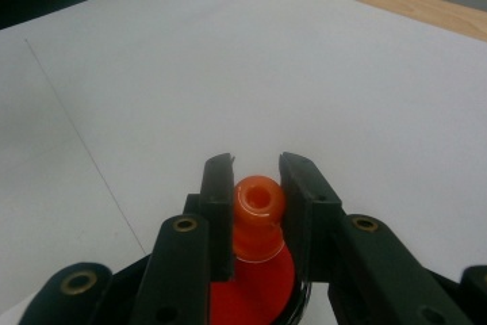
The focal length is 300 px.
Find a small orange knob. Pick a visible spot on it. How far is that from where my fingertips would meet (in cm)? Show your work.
Where the fingertips would meet: at (254, 179), depth ≈ 11.2 cm
Small orange knob: at (260, 198), depth ≈ 9.5 cm
Forward = object depth - fingertip depth = 9.5 - 11.2 = -1.7 cm
Right of the fingertips ≈ 0.1 cm
Down from the fingertips ≈ 0.5 cm
Distance = sqrt(forward^2 + right^2 + down^2) = sqrt((-1.7)^2 + 0.1^2 + 0.5^2) = 1.8 cm
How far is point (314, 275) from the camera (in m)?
0.077
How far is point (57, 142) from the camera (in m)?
0.211
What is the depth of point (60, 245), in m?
0.158
